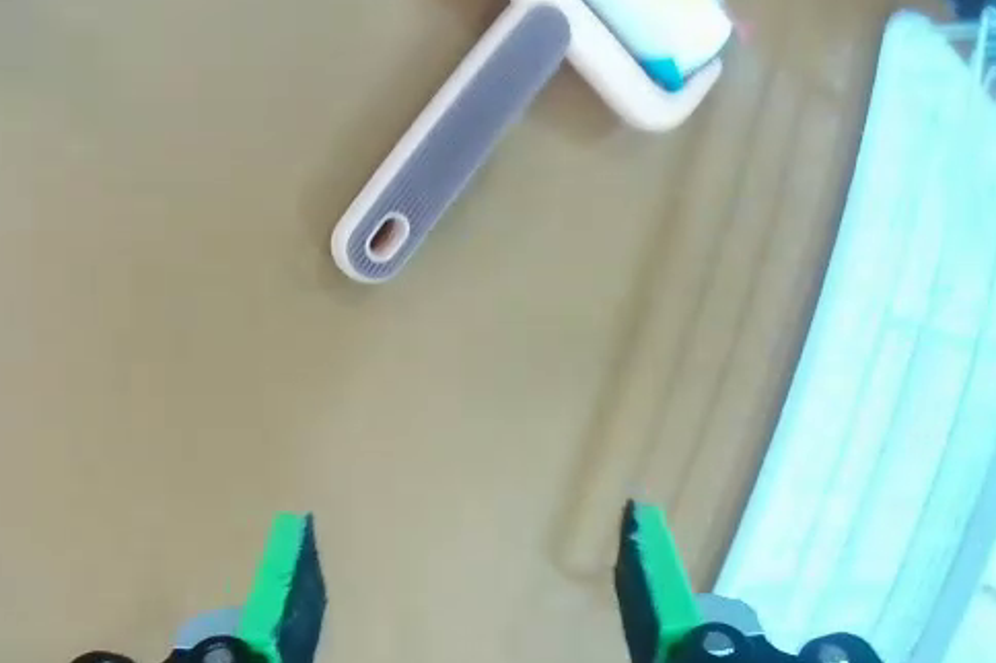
A grasp on the handle requires a jaw opening of about 0.03 m.
